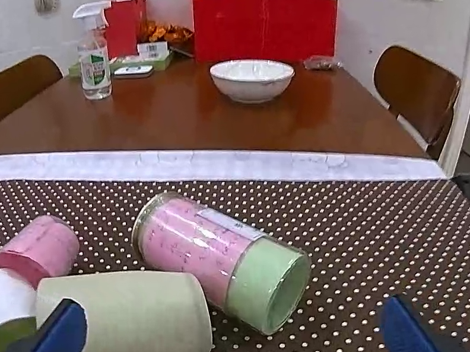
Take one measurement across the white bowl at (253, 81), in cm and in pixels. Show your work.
True size ≈ 15.0 cm
Edge pixels: (213, 81), (290, 81)
Size in the image = 290 - 213 = 77 px
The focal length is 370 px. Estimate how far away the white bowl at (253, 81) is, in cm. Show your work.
Depth = focal length * true size / size in the image = 370 * 15.0 / 77 = 72.1 cm
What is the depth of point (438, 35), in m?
1.122
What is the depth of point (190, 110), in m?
0.680
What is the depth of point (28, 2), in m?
1.079
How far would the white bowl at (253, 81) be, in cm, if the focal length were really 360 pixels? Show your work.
Depth = focal length * true size / size in the image = 360 * 15.0 / 77 = 70.1 cm
